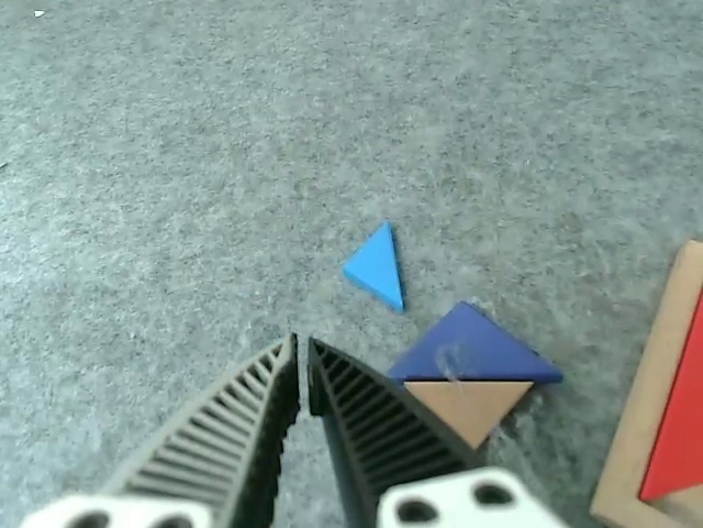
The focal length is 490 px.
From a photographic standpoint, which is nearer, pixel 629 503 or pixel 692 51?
pixel 629 503

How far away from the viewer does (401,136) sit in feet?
0.892

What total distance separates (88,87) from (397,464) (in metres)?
0.369

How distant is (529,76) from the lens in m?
0.281

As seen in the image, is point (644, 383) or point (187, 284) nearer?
point (644, 383)

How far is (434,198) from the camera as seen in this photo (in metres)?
0.248

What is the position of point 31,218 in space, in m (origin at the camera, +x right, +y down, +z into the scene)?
(-0.184, -0.028, 0.288)

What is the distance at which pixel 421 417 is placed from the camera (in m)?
0.095

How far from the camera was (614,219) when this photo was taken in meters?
0.223

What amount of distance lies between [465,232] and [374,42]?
15.9 centimetres

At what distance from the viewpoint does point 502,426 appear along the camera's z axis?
0.594 feet

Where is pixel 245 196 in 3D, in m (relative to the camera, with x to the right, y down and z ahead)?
(-0.054, -0.037, 0.258)

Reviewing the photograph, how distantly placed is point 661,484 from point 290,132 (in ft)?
0.772

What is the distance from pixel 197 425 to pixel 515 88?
25.6 centimetres

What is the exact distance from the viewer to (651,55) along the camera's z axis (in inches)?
10.54

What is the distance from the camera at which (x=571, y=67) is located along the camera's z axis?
278 mm

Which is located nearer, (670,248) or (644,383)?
(644,383)
